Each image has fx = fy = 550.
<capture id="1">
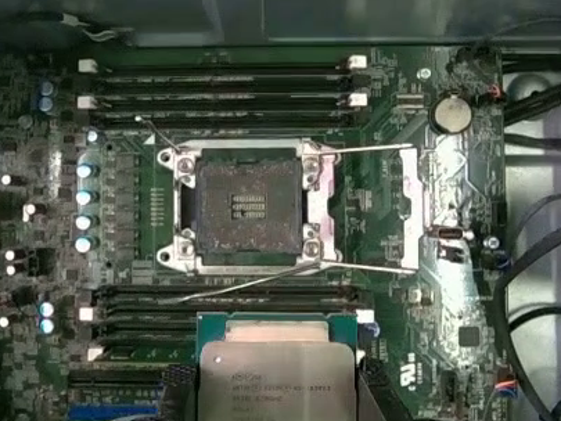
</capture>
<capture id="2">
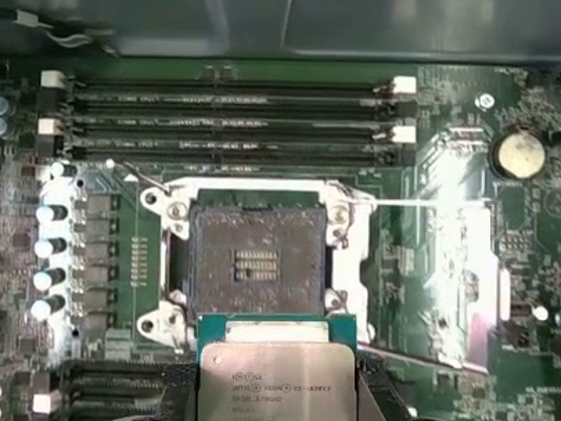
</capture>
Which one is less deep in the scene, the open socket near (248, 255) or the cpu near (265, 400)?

the cpu

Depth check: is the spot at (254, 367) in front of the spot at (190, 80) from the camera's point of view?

yep

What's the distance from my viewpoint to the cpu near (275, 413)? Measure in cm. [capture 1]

roughly 15.5cm

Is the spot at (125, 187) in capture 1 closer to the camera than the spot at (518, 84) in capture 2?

nope

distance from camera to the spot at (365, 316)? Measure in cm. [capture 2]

roughly 23.4cm

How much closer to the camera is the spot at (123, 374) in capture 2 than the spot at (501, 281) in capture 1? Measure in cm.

5.5cm

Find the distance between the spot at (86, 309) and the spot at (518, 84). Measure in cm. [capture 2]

roughly 21.5cm

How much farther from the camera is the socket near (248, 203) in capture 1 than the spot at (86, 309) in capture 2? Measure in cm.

6.8cm

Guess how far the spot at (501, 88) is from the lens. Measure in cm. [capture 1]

roughly 29.9cm

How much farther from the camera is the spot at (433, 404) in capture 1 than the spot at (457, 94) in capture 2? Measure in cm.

7.0cm

